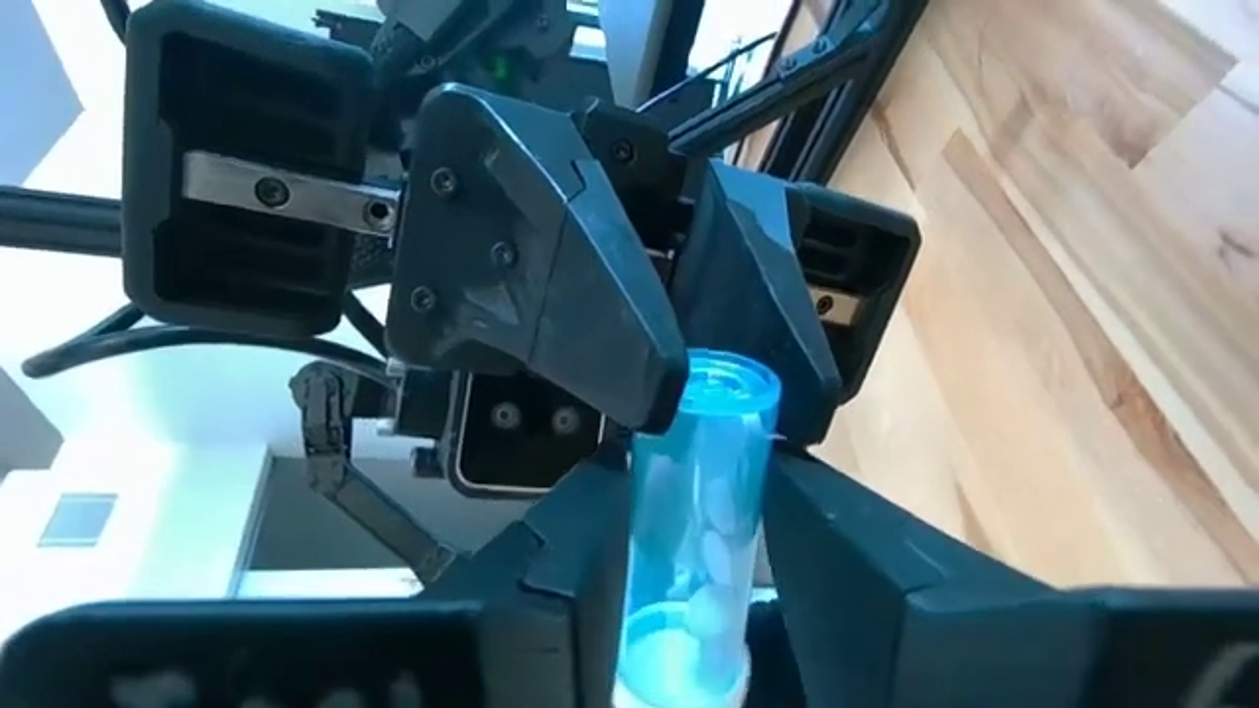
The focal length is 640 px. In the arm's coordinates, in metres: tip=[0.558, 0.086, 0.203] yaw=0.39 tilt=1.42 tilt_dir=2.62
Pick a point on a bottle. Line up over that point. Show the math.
Bottle: at (689, 531)
Where the gripper would land: right of the image
Error right in the image ≈ 0.006 m (measured in the arm's xy plane; from this camera angle, the point appears left of the landing spot)
Error up in the image ≈ -0.014 m
Image right, in the arm's axes = (cos(yaw), sin(yaw)) = (cos(0.39), sin(0.39)) = (0.925, 0.380)
Image up, in the arm's axes = (-sin(yaw), cos(yaw)) = (-0.380, 0.925)
Move = error right · image right + error up · image up = 0.006 · (0.925, 0.380) + (-0.014) · (-0.380, 0.925) = (0.011, -0.011) m
Target = tip + move = (0.558, 0.086) + (0.011, -0.011) = (0.569, 0.075) m
Length of the move = √(0.011² + (-0.011)²) = 0.016 m
Lined up before moving (within 0.02 m)? 0.016 < 0.02, so yes
